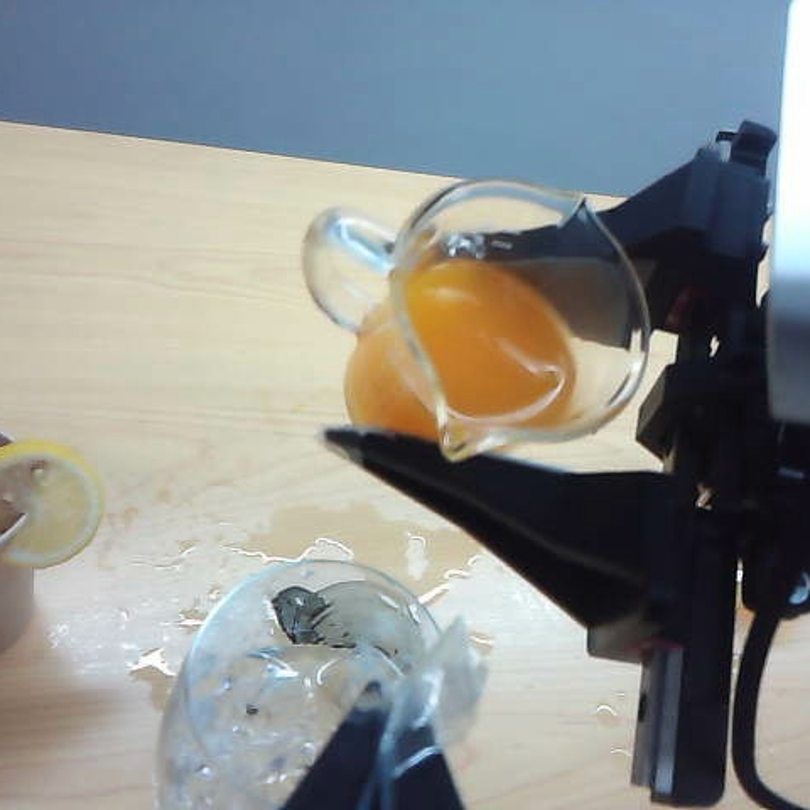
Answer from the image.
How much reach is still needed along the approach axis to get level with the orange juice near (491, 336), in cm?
8.9 cm from the fingertips.
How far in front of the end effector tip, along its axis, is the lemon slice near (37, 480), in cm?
19.3 cm in the pointing direction.
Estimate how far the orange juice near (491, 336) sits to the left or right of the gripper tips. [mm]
Probably 15 mm right.
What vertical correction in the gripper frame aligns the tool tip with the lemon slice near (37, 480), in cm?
Go 9.8 cm down.
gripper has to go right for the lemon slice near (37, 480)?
No.
